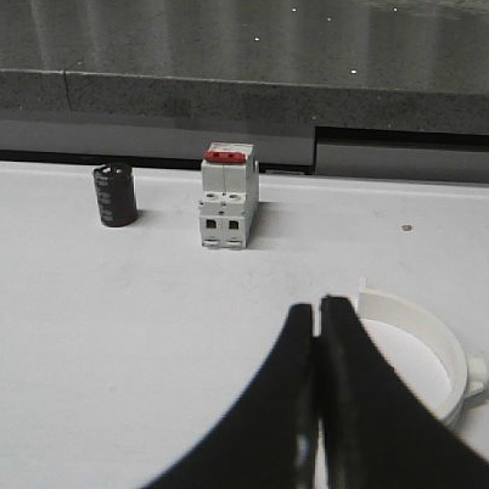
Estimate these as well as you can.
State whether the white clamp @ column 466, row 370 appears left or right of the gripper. Right.
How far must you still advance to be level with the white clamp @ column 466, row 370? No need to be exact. About 7in.
